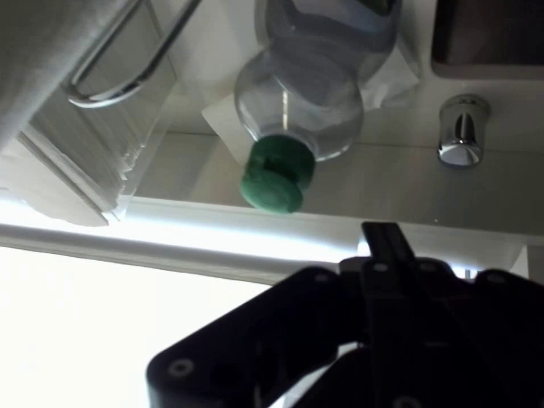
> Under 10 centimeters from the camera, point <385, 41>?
No.
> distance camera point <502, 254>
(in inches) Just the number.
17
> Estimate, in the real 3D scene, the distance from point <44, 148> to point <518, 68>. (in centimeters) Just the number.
40
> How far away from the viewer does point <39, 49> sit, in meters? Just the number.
0.12
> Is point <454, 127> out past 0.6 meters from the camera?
No.
